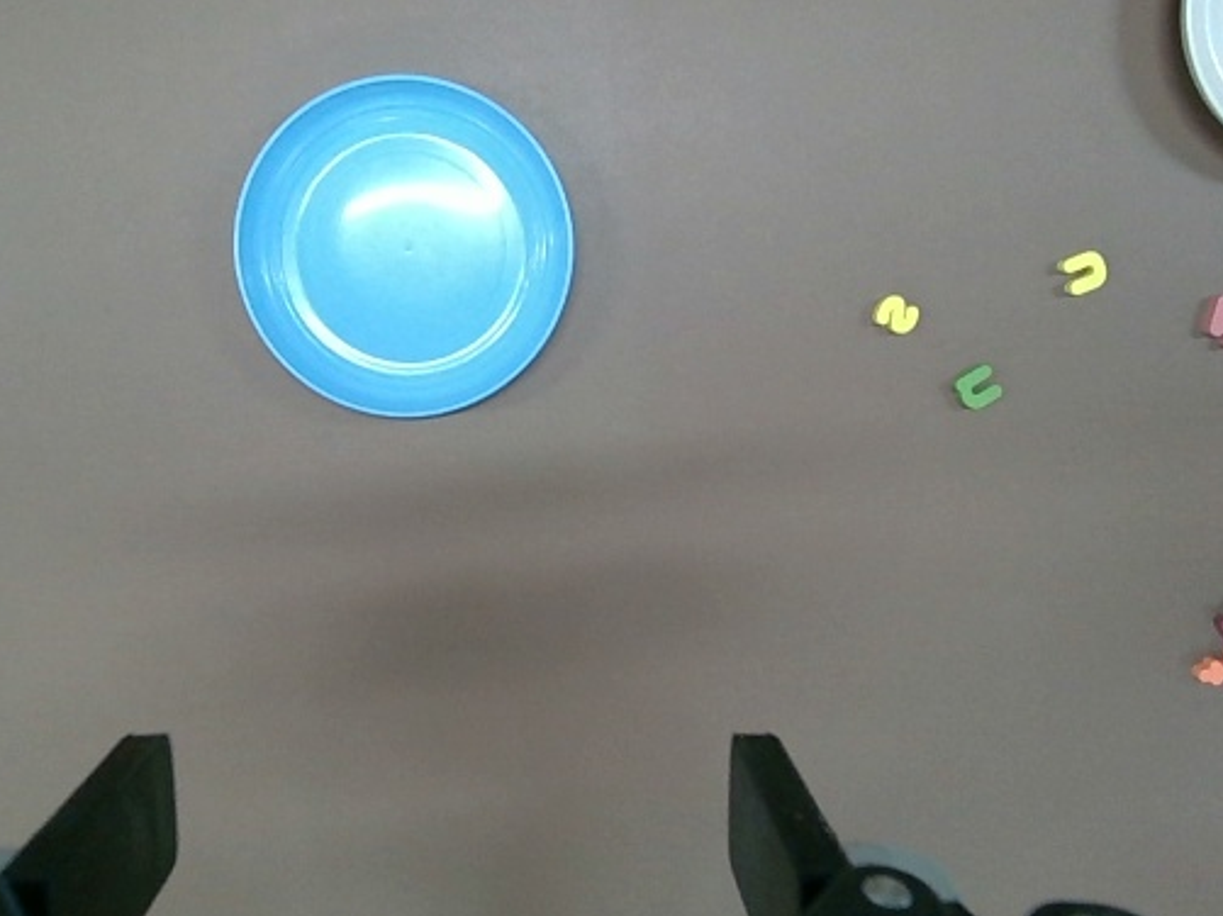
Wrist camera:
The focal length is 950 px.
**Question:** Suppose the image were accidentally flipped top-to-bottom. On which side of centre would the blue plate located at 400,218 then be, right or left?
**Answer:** Left.

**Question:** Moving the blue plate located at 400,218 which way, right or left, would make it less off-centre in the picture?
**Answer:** Right.

